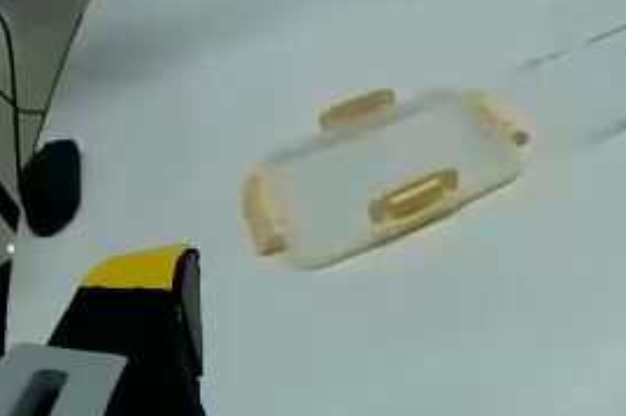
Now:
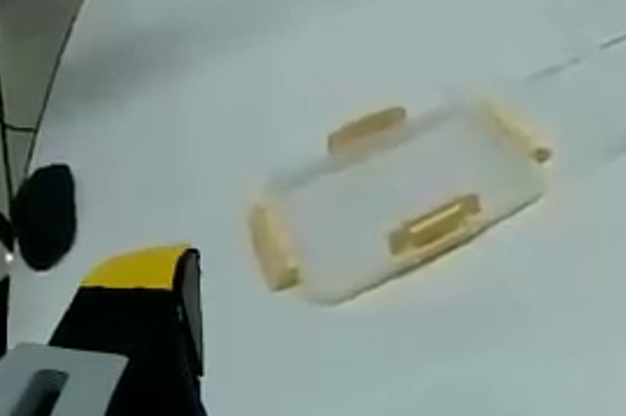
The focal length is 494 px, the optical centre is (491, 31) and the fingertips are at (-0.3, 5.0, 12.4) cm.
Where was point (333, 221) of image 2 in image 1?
[319, 191]
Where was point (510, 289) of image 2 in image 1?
[484, 260]
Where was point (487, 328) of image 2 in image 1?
[460, 296]
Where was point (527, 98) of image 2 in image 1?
[510, 87]
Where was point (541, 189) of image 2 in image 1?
[518, 169]
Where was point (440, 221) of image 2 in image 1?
[419, 194]
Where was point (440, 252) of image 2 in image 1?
[420, 224]
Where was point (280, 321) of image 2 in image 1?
[268, 285]
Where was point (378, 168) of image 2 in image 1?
[365, 145]
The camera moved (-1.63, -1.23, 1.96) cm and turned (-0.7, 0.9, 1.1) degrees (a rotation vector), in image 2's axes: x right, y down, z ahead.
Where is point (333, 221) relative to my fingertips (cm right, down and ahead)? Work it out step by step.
In image 1: (319, 191)
Lens distortion: significant, but it mostly cancels in the depth
Without the rotation = (319, 191) rotated by (0.7, -0.9, -1.1) degrees = (314, 189)
Disparity in y = 189 - 221 = -32 px
Pixels from centre = 189 - 31 = 158 px
Depth = (focal length · move down - pixels from centre · move ahead) / disparity = (494 · (-1.23) - 158 · 1.96) / (-32) = (-607.62 - 309.68) / (-32) = -917.3 / (-32) = 28.7 cm
Right of the camera ≈ -10.0 cm
Down from the camera ≈ 12.1 cm
Offset = (right, down, depth) - fingertips = (-10.0, 12.1, 28.7) - (-0.3, 5.0, 12.4) = (-9.7, 7.1, 16.3) cm
Between the fingers? no
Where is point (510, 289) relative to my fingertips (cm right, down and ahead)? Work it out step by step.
In image 1: (484, 260)
Lens distortion: too large to triangulate
Estimated depth ≈ 25.0 cm
Right of the camera ≈ 1.1 cm
Down from the camera ≈ 14.5 cm
Offset = (right, down, depth) - fingertips = (1.1, 14.5, 25.0) - (-0.3, 5.0, 12.4) = (1.4, 9.5, 12.6) cm
Between the fingers? no
